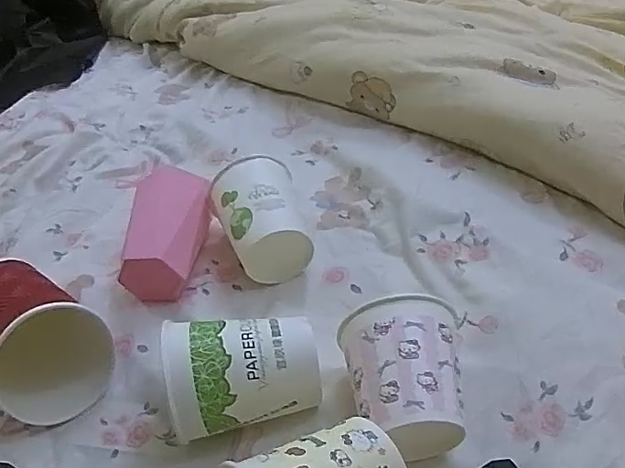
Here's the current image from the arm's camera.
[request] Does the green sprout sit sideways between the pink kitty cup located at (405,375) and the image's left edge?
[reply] yes
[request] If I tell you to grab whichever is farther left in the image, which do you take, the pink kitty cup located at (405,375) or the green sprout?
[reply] the green sprout
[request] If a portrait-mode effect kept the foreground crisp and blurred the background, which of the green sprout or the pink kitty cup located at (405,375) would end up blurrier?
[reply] the green sprout
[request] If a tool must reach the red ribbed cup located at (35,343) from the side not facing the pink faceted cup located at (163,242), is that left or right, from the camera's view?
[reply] left
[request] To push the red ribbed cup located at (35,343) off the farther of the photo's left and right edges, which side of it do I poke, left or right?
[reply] left
